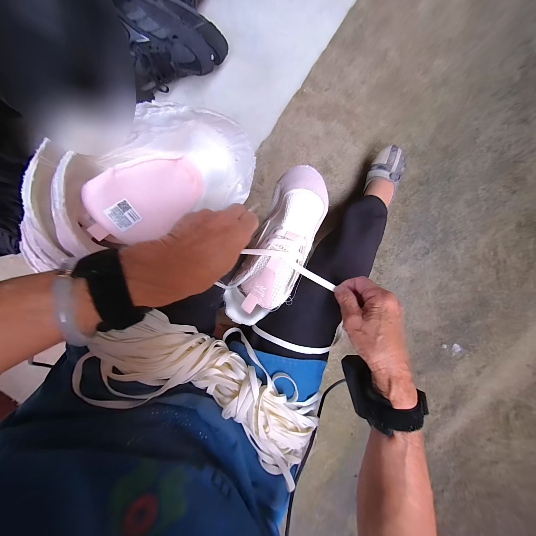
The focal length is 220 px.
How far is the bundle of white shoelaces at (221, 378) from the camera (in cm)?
30.4
